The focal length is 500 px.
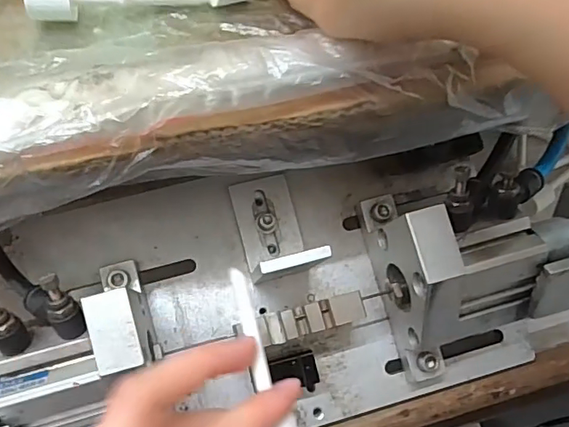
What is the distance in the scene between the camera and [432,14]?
0.178 meters

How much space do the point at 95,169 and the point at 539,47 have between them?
165 millimetres

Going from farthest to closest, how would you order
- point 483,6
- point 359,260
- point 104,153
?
point 359,260, point 104,153, point 483,6

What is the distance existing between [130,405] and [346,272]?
0.174m

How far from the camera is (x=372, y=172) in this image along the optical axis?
31.5cm

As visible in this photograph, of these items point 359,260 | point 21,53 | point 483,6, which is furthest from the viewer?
point 359,260

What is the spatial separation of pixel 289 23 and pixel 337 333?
17.1 cm

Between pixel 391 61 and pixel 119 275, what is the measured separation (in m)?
0.173

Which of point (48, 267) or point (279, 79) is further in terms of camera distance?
point (48, 267)

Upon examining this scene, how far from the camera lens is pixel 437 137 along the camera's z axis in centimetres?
23.4

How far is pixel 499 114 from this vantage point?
0.230 meters

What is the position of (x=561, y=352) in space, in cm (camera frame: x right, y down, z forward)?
(17.4, 8.8, 31.4)

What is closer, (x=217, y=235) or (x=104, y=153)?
(x=104, y=153)

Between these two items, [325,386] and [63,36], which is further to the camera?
[325,386]

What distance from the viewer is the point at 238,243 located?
0.295 metres

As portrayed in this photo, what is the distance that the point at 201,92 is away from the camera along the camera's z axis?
19.5 centimetres

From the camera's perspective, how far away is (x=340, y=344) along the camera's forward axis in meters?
0.291

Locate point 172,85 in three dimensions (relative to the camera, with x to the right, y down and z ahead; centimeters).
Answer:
(-4.3, -4.8, 19.4)

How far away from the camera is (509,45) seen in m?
0.169

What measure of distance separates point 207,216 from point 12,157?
124 millimetres

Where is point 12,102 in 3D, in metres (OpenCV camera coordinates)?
(-0.109, -0.044, 0.198)

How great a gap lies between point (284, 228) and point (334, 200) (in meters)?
0.038

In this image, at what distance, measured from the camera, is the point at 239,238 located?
294 mm
